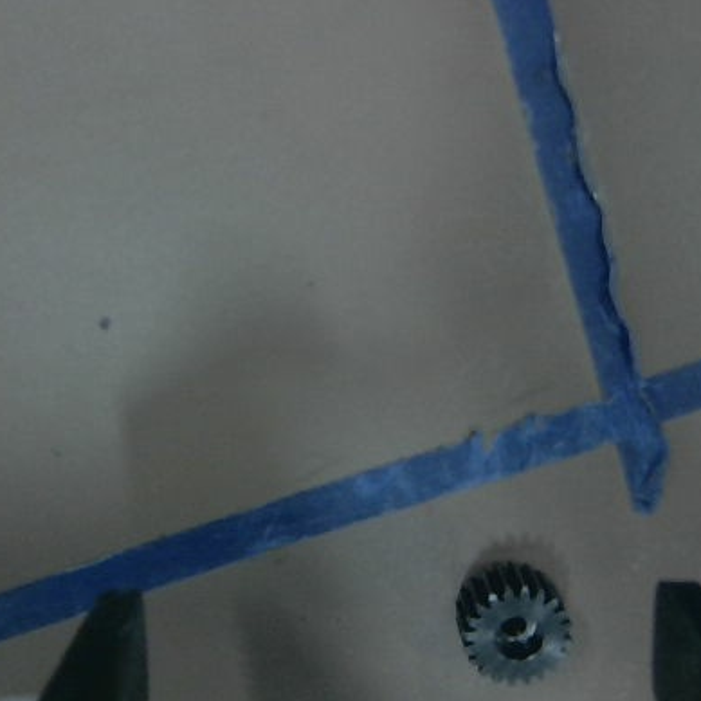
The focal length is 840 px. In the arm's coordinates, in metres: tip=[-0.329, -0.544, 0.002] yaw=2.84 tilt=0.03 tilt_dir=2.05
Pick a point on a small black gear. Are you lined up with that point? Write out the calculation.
Small black gear: pixel (514, 624)
Where the gripper would land: (388, 571)
Error right in the picture: about 0.026 m
Error up in the picture: about -0.010 m
Picture right, in the arm's axes = (cos(yaw), sin(yaw)) = (cos(2.84), sin(2.84)) = (-0.955, 0.297)
Picture up, in the arm's axes = (-sin(yaw), cos(yaw)) = (-0.297, -0.955)
Move = error right * picture right + error up * picture up = 0.026 * (-0.955, 0.297) + (-0.010) * (-0.297, -0.955) = (-0.022, 0.017) m
New position = tip + move = (-0.329, -0.544) + (-0.022, 0.017) = (-0.351, -0.527) m
Length of the move = sqrt((-0.022)^2 + 0.017^2) = 0.028 m
Lined up (within 0.02 m)? 0.028 >= 0.02, so no
